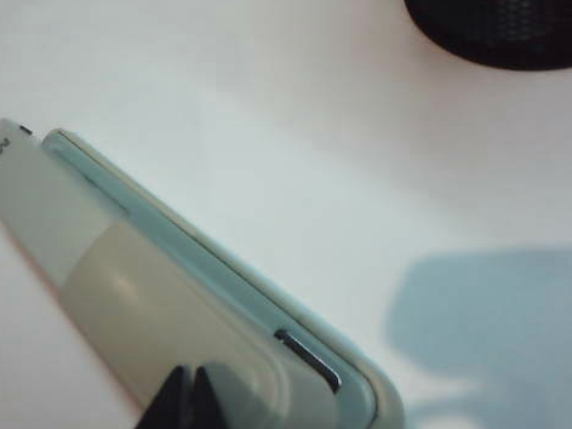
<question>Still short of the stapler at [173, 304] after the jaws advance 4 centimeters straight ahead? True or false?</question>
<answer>false</answer>
